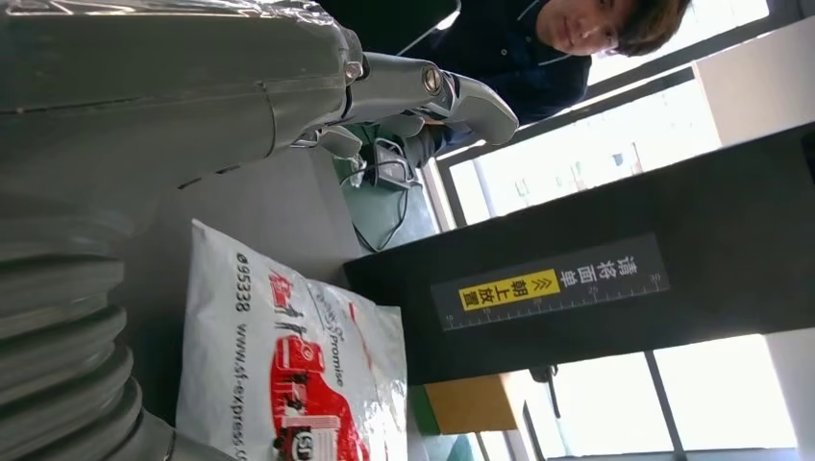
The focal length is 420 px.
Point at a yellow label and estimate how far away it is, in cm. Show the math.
Pixel: (533, 285)
Endpoints: (461, 300), (556, 280)
Size in the image = sqrt((556 - 461)**2 + (300 - 280)**2) = 97 px
True size ~ 8.7 cm
Distance from the camera = focal length * true size / size in the image = 420 * 8.7 / 97 = 37.7 cm
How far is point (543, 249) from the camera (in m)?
0.356
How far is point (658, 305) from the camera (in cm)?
33.0
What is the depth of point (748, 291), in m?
0.312
